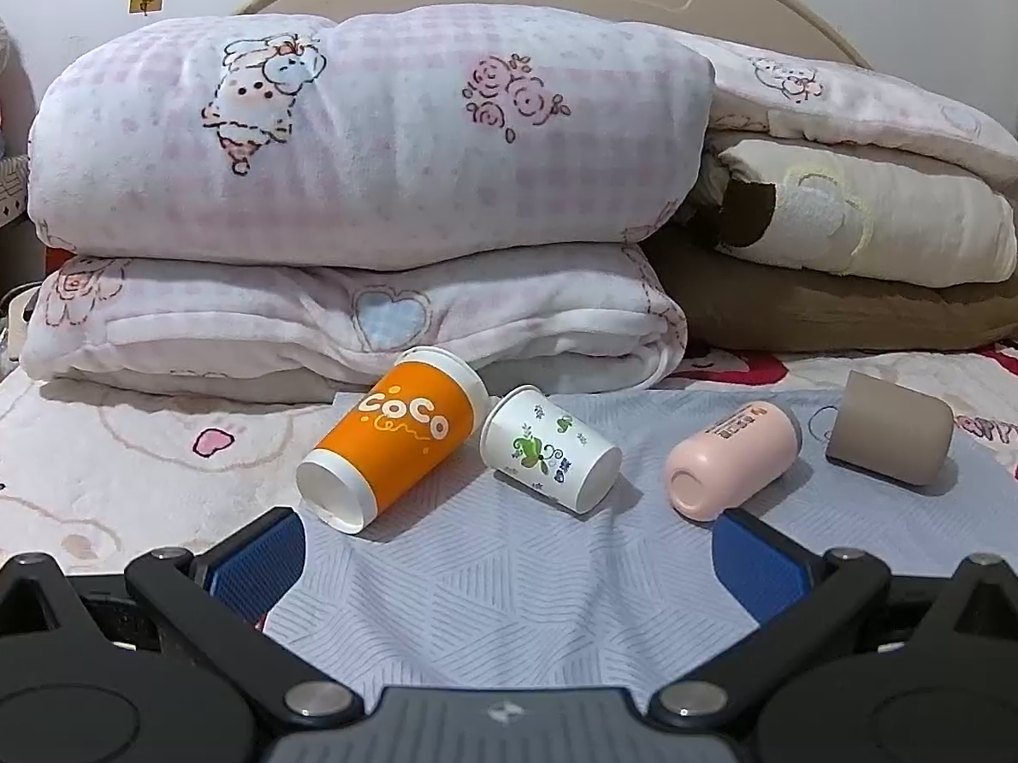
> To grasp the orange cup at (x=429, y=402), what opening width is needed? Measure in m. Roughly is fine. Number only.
0.07
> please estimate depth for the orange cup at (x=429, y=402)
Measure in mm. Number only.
437
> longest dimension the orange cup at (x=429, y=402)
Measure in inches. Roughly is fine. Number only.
6
